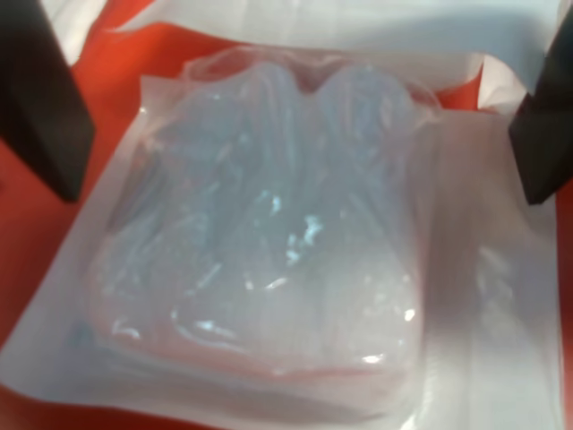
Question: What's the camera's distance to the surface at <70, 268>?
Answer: About 10.4cm.

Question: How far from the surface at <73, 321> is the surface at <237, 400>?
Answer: About 3.3cm.

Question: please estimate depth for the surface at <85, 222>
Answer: About 10.8cm.

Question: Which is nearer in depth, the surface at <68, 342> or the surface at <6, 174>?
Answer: The surface at <68, 342>.

